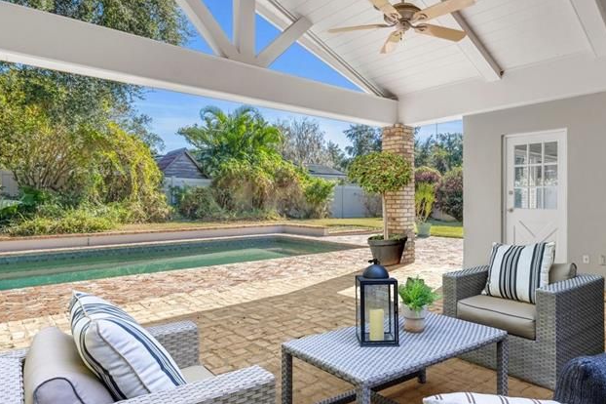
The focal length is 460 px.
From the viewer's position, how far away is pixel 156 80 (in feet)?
16.7

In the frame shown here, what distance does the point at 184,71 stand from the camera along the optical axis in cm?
522

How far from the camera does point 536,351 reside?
2.58m

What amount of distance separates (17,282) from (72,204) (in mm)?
4555

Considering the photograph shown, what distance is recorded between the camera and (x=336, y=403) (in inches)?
93.4

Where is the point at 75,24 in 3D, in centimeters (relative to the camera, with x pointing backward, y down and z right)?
(-462, -167, -211)

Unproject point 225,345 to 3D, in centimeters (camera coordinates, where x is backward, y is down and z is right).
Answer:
(-359, 110, -57)

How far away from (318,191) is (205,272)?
885 cm

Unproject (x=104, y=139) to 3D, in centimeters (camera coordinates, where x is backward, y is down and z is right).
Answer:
(-1200, -155, -483)

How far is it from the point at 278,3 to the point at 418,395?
5.13m

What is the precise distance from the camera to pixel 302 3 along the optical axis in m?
5.86

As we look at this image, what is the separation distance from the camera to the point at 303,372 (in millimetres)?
3011

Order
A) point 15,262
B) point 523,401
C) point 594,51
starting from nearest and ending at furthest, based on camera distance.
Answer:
point 523,401, point 594,51, point 15,262

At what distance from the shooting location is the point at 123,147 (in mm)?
12397

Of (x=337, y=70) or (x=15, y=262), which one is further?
(x=15, y=262)

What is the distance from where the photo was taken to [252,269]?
6.90 metres

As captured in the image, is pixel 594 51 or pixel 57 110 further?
pixel 57 110

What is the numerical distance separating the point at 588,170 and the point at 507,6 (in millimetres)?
2262

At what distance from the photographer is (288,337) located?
379cm

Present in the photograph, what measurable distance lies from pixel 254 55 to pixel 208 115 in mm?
10045

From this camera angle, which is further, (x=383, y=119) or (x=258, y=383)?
(x=383, y=119)

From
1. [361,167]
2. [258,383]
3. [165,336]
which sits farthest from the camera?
[361,167]

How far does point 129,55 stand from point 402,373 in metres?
4.36
